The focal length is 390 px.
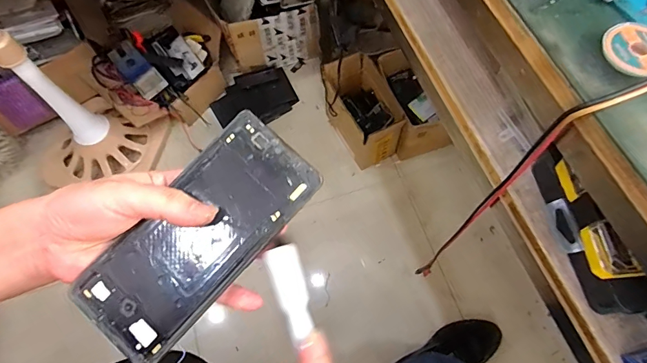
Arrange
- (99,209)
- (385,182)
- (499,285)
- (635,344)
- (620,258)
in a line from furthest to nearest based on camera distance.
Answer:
(385,182), (499,285), (635,344), (620,258), (99,209)

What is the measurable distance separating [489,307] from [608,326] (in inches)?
24.36

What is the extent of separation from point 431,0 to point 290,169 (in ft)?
1.178

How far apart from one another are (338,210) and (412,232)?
0.657 feet

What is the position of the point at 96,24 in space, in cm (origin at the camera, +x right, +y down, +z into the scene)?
(-74.6, -51.7, 130.5)

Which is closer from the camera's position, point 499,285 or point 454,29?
point 454,29

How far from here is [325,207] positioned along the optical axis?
3.415 feet

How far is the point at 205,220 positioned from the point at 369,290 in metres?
0.763

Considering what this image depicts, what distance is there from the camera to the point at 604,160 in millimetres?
255

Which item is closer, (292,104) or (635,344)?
(635,344)

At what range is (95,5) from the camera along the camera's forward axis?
129.3cm

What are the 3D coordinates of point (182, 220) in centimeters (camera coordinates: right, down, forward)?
(-8.6, 2.4, 24.5)

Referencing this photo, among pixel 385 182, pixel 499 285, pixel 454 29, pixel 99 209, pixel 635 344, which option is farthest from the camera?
pixel 385 182

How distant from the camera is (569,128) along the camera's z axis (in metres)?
0.287

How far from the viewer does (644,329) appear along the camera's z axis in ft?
1.087

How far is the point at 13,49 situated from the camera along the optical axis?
2.480ft

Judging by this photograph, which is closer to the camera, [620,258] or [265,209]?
[265,209]

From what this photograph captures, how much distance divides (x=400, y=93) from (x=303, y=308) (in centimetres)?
90.0

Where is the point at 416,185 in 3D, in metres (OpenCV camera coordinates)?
(0.248, 0.010, 1.047)

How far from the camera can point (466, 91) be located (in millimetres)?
446

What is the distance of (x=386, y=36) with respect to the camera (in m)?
1.239

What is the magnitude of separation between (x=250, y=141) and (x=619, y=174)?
0.786ft

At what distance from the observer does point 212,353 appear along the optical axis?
88.4cm
